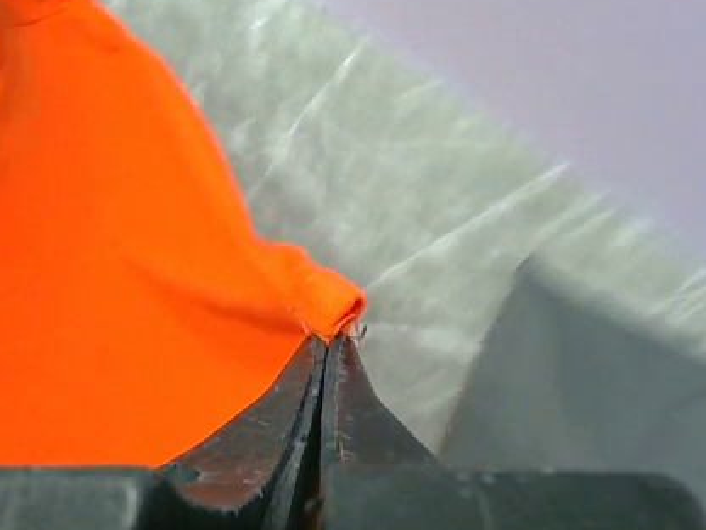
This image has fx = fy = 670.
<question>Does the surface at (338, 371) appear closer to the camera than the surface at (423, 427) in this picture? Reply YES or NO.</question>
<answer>YES.</answer>
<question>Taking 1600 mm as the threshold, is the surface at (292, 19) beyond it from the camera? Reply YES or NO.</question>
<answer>NO.</answer>
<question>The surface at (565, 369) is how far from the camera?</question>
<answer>About 518 mm.</answer>
